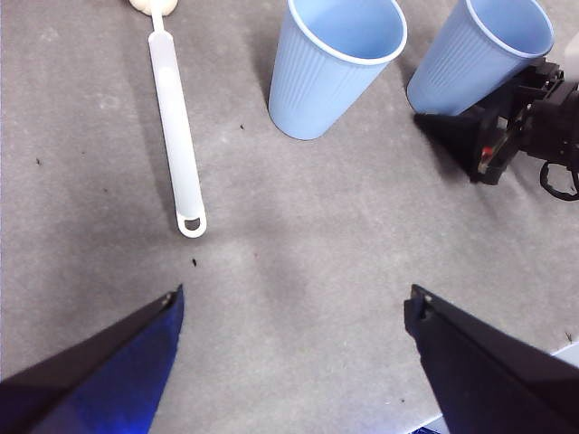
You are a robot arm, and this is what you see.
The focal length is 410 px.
Query: Suppose the cup got nudged directly toward the handle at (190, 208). Would it move to the left or right in the image?
Result: left
Query: Making a two-panel strip of the handle and the cup arranged as they are in the photo, which panel goes on the left, the handle or the cup?
Result: the handle
